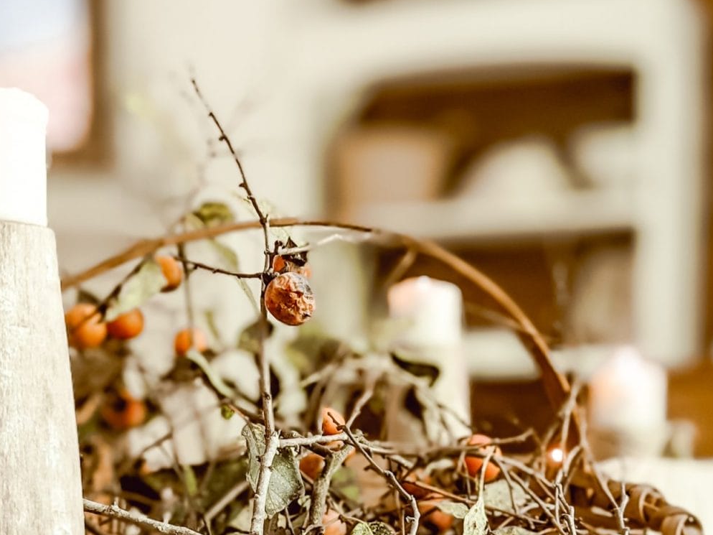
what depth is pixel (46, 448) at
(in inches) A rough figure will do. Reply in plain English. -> Measured from the camera, pixel (46, 448) is 22 inches away.
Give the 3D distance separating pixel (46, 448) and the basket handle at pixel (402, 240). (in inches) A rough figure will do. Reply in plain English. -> In the real scene, pixel (46, 448) and the basket handle at pixel (402, 240) are separated by 12 inches, point to point.
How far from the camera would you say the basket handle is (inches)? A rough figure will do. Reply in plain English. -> The depth of the basket handle is 33 inches.
